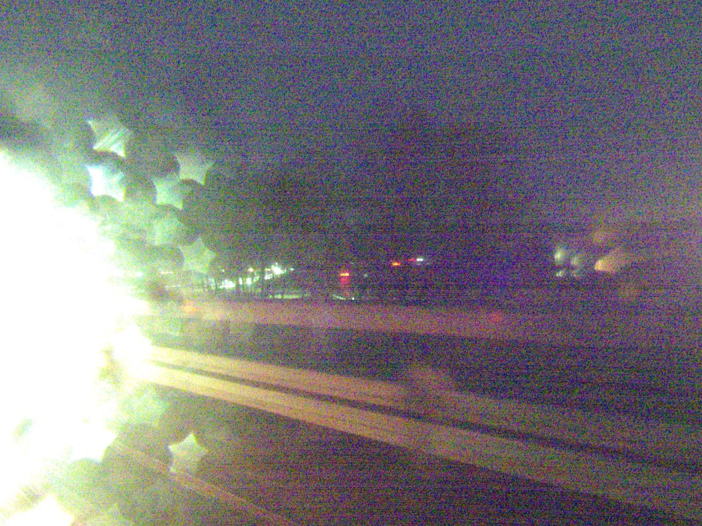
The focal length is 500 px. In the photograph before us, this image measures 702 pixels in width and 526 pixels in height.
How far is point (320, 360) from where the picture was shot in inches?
1125

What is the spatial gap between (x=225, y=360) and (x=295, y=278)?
318 inches

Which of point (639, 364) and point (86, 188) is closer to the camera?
point (639, 364)

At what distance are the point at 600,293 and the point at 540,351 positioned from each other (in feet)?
125

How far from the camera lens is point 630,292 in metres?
33.8

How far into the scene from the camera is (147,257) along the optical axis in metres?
31.3

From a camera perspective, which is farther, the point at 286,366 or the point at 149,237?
the point at 149,237

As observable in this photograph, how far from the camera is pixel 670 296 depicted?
34336 mm

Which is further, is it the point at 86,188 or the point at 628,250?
the point at 628,250

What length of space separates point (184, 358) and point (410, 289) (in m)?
12.8

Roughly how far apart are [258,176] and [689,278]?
1548 inches

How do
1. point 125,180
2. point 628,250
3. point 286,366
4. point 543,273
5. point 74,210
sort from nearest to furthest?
point 543,273, point 286,366, point 74,210, point 125,180, point 628,250

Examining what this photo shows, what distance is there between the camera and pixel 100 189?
31.4 meters

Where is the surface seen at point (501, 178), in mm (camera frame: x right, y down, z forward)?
(7701, -4204, 26153)

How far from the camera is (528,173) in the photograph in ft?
80.8

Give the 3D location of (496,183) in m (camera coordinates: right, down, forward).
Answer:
(7.56, -4.01, 26.62)

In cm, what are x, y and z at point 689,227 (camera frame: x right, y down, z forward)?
(2787, -278, 4220)

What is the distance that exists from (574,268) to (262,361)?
24658mm

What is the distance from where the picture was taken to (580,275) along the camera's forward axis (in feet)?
120

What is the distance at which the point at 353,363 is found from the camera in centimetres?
2839

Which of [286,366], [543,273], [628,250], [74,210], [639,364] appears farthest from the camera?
[628,250]

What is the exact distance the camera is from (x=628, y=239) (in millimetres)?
35438

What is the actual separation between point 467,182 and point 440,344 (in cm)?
2672
